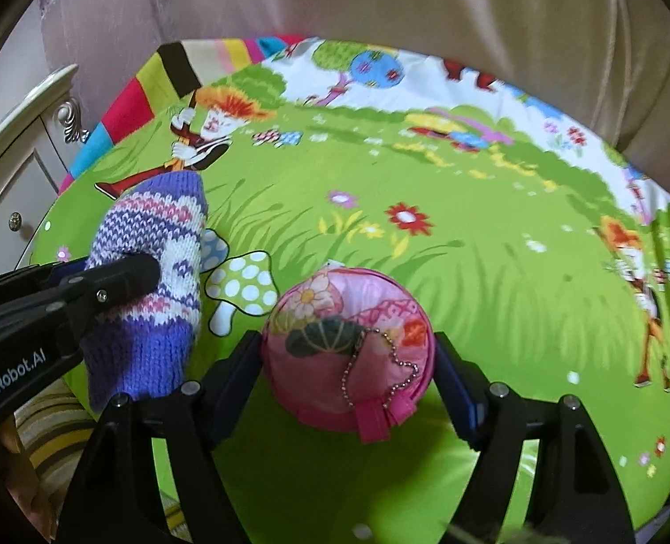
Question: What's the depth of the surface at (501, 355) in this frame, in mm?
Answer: Approximately 151 mm.

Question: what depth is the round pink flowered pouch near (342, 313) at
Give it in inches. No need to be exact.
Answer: Approximately 4 in.

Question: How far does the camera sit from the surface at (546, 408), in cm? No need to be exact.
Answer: Approximately 6 cm.

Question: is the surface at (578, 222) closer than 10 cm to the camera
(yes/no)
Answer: No.

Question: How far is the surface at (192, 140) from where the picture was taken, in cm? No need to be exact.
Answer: Approximately 29 cm.

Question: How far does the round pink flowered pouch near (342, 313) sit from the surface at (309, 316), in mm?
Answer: Approximately 13 mm.

